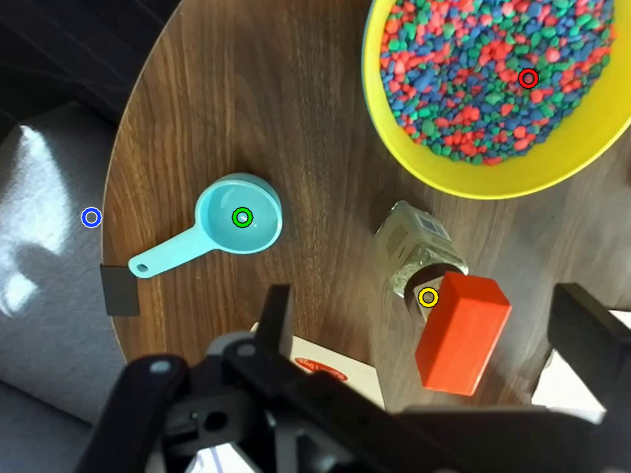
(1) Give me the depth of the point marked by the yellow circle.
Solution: 284 mm
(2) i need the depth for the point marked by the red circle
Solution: 304 mm
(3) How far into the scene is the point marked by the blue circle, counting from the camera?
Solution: 1028 mm
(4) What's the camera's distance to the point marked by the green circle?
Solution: 366 mm
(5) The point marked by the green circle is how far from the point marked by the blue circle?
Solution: 779 mm
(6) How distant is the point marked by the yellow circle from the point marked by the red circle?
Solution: 155 mm
